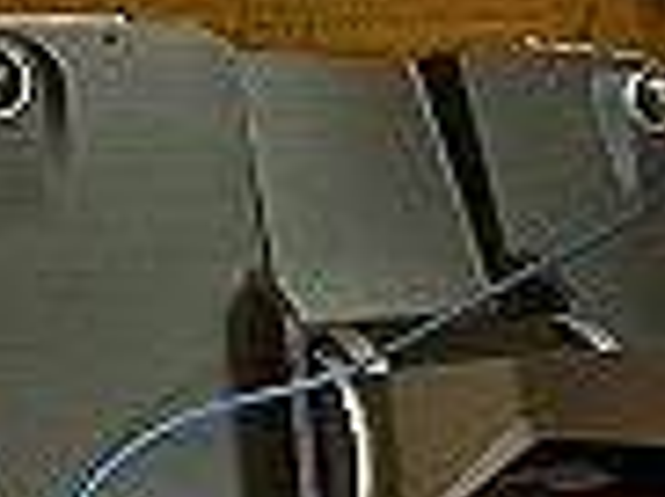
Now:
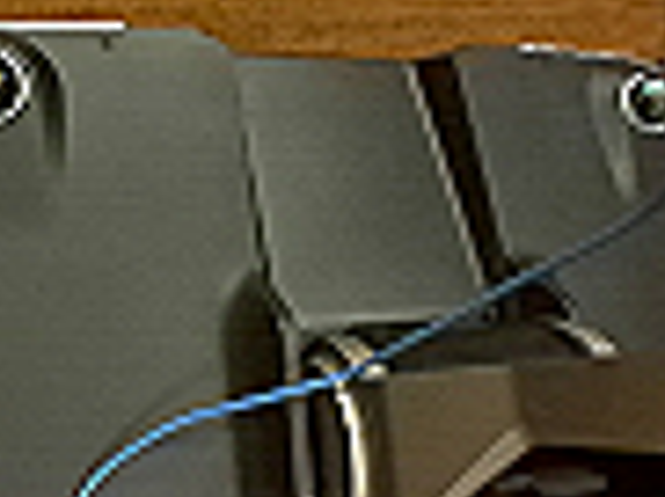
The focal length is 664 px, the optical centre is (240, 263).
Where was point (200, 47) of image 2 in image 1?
[203, 41]
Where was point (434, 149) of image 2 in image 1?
[435, 138]
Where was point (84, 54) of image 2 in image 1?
[85, 48]
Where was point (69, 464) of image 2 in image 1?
[75, 459]
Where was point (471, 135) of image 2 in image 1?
[471, 122]
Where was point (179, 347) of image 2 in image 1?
[182, 341]
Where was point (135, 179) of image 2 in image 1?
[138, 174]
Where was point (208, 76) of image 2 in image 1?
[210, 71]
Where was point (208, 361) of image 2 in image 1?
[211, 356]
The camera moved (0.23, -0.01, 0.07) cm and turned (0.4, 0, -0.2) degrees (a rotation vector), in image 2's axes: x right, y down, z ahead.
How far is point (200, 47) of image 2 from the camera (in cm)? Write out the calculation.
In image 1: (203, 41)
Lens distortion: small
With the camera's turn undone = (203, 41) rotated by (-0.4, 0, 0.2) degrees = (204, 46)
Shift in x = 204 - 200 = 4 px, too small to triangulate
Depth ≈ 48.3 cm
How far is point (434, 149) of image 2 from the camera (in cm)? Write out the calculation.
In image 1: (435, 138)
Lens distortion: small
With the camera's turn undone = (435, 138) rotated by (-0.4, 0, 0.2) degrees = (435, 143)
Shift in y = 143 - 149 = -6 px, too small to triangulate
Depth ≈ 56.0 cm
